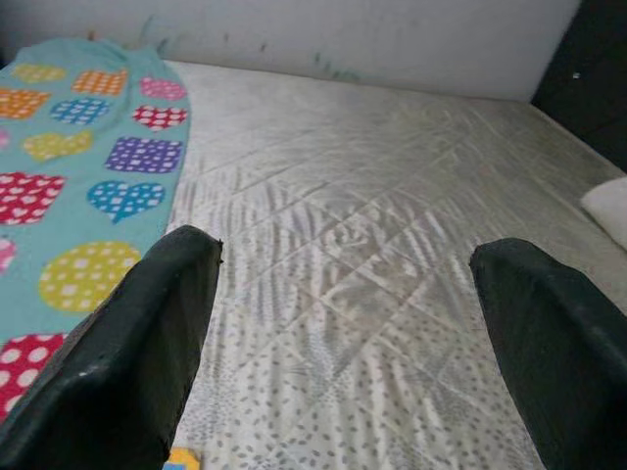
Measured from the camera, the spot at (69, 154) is 75.1 centimeters away.
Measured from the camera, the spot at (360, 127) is 106.5 centimeters away.
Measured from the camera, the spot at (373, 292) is 60.7 centimeters away.
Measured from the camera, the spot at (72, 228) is 60.7 centimeters away.
